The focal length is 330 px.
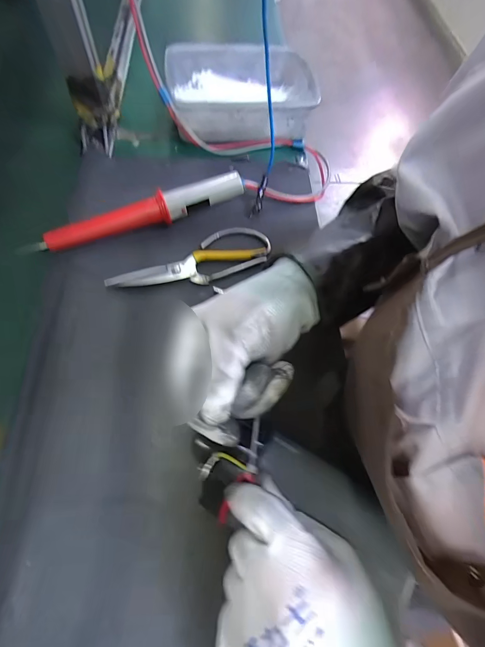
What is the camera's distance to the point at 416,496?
0.17 m

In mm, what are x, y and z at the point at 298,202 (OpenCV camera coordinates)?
(79, -171, 469)

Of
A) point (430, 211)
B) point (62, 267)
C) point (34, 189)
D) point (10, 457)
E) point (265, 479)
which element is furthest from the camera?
point (34, 189)

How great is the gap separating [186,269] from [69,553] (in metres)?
0.29

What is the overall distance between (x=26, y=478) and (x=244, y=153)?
1.632 ft

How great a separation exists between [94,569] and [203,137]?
538mm

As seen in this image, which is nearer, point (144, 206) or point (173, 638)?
point (173, 638)

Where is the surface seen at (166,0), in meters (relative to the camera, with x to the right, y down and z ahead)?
(-0.201, -0.856, 0.876)

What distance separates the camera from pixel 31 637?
247 mm

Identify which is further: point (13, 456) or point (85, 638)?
point (13, 456)

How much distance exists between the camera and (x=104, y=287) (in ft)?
1.25

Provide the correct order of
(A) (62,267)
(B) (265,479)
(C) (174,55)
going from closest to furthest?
(B) (265,479) → (A) (62,267) → (C) (174,55)

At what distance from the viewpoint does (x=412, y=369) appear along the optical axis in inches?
7.29

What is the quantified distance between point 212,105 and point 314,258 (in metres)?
0.33

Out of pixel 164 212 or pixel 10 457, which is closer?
pixel 10 457

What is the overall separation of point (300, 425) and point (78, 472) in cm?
21.6

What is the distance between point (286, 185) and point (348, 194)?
1.24 meters

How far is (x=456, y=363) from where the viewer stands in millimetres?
163

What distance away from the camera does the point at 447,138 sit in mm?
178

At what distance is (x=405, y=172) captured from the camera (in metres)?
0.19

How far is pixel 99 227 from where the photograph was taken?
400 millimetres

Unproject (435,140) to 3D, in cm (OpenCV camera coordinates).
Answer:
(10.7, -10.1, 18.3)

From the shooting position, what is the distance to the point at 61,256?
38.6 cm
